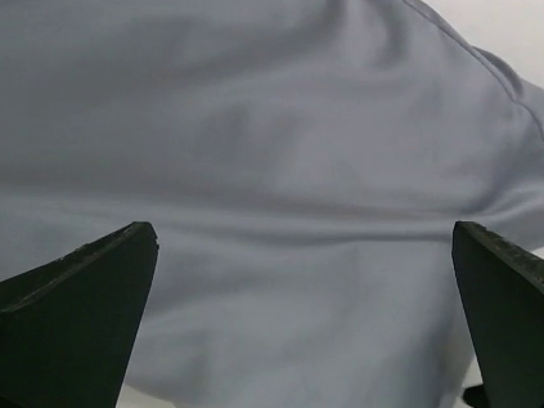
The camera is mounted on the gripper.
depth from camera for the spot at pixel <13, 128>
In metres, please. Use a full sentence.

The range from the camera to the spot at pixel <13, 128> is 0.316 metres.

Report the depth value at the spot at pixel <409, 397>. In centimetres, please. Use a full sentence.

In this image, the depth of the spot at pixel <409, 397> is roughly 37.1 centimetres.

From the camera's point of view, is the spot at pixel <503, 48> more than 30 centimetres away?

Yes

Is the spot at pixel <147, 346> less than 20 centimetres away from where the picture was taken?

No

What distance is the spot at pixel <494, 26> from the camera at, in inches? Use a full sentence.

The range from the camera to the spot at pixel <494, 26> is 20.2 inches.

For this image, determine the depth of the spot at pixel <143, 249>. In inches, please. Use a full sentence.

The depth of the spot at pixel <143, 249> is 5.9 inches.

